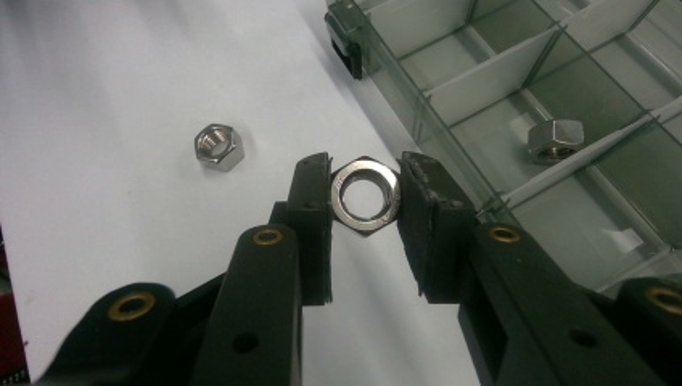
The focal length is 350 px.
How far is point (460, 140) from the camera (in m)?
0.170
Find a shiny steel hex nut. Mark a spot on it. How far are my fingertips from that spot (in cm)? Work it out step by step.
Where the fingertips would meet: pixel (368, 213), depth ≈ 11.2 cm
Shiny steel hex nut: pixel (362, 169), depth ≈ 9.5 cm
Forward = object depth - fingertip depth = 9.5 - 11.2 = -1.7 cm
Right of the fingertips ≈ -0.3 cm
Down from the fingertips ≈ -1.3 cm
Distance = sqrt(forward^2 + right^2 + down^2) = sqrt((-1.7)^2 + (-0.3)^2 + (-1.3)^2) = 2.2 cm
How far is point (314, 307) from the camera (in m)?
0.152
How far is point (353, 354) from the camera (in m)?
0.144
